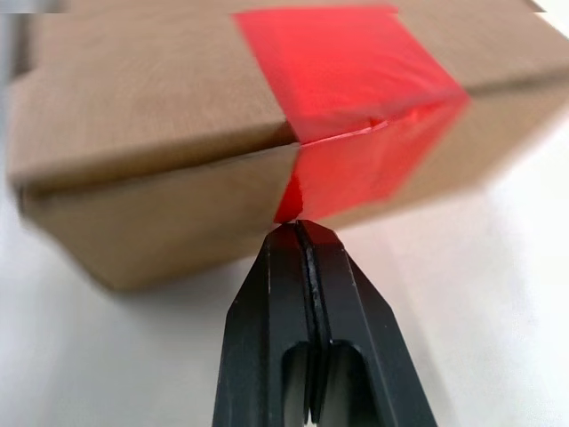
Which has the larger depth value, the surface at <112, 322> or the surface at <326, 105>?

surface at <112, 322>

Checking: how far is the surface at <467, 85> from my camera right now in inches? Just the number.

3.2

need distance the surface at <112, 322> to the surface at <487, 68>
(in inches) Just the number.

4.6

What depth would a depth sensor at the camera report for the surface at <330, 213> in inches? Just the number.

3.9

